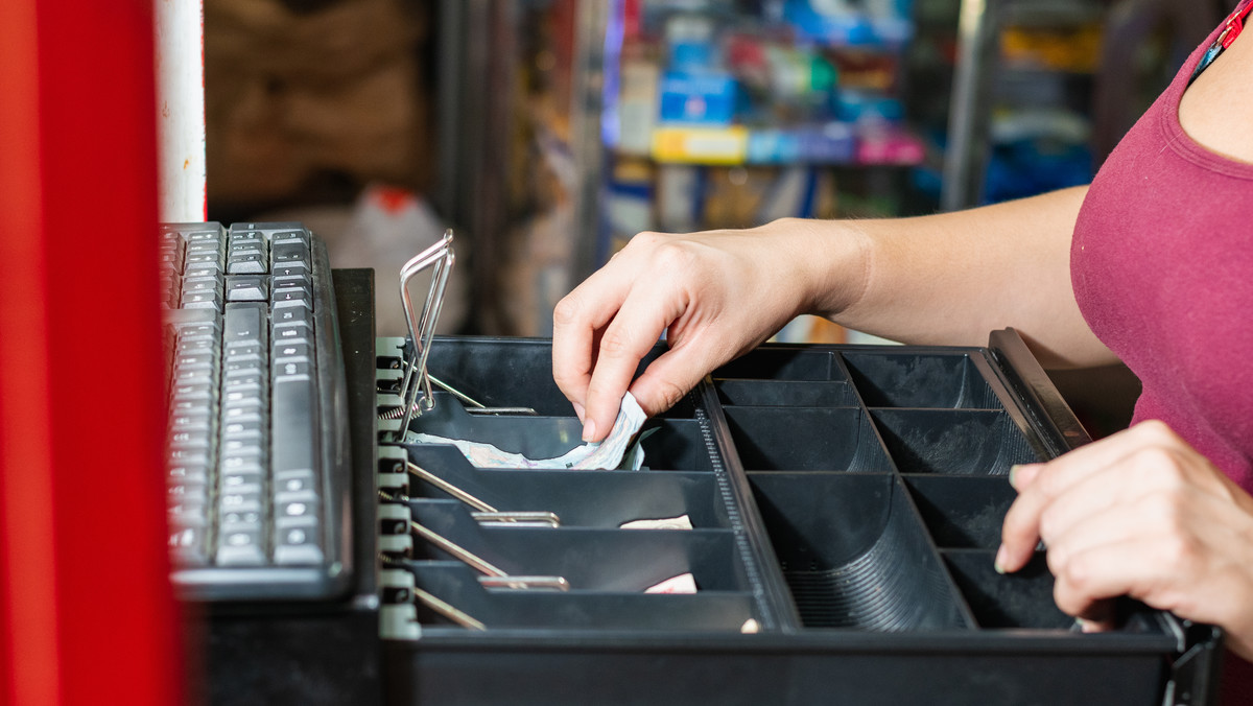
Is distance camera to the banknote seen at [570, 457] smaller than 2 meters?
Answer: yes
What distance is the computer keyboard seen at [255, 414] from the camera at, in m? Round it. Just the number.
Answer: 0.86
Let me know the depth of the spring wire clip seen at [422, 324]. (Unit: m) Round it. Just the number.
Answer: 1.05
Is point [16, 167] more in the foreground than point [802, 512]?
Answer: yes
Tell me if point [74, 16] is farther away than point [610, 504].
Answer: no
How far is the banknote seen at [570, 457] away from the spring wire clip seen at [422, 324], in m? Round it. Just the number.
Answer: 0.12
